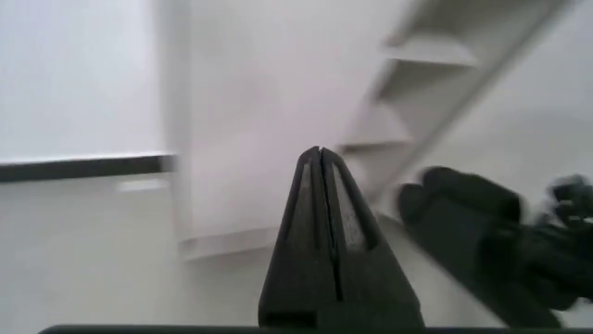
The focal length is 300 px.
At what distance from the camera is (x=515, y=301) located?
0.325 meters

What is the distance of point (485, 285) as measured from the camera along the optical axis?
33.4 centimetres

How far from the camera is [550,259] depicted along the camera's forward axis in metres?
0.326
